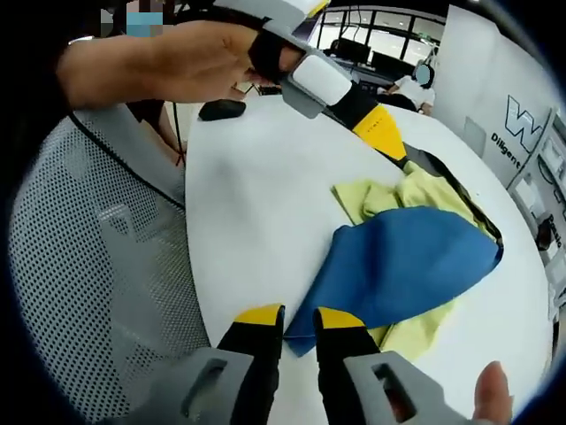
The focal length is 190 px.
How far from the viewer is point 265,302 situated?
0.139 metres

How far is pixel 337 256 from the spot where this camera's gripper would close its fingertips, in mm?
44

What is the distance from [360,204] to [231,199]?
14.6 cm

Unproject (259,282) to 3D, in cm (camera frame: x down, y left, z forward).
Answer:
(5.0, 2.9, 14.8)

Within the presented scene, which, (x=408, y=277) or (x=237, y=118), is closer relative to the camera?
(x=408, y=277)

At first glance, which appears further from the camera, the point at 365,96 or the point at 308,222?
the point at 308,222

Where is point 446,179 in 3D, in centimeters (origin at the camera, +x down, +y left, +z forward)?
(-8.5, -30.2, 27.4)

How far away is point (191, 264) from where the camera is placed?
0.486ft

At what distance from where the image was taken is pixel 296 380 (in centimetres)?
10.3

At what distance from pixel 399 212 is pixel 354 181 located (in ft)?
0.256

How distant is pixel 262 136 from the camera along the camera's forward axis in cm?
27.8

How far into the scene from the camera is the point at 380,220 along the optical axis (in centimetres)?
17.5

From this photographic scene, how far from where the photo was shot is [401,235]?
163 mm

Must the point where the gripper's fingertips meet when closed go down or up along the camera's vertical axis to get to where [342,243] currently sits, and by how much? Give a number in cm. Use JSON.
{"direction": "up", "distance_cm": 3.6}

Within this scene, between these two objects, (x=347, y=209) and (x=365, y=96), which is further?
(x=347, y=209)

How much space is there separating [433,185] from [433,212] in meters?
0.075

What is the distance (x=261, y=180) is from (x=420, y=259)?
0.196 m

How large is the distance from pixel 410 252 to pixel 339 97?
14.8 cm

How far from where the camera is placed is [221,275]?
0.146 meters

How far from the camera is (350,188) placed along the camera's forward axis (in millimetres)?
220

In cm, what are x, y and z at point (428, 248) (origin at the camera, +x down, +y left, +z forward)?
(2.8, -14.0, 15.8)

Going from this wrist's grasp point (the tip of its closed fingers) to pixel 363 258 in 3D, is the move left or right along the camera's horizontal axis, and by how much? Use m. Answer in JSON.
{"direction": "right", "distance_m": 0.050}

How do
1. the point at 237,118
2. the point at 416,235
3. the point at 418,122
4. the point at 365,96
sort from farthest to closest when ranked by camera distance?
1. the point at 418,122
2. the point at 237,118
3. the point at 416,235
4. the point at 365,96

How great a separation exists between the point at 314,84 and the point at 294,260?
0.448 ft

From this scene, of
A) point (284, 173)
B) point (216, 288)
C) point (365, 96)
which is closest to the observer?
point (365, 96)

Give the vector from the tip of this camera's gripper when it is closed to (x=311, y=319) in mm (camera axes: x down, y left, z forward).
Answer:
(16, -1, -3)

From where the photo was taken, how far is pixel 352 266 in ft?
0.494
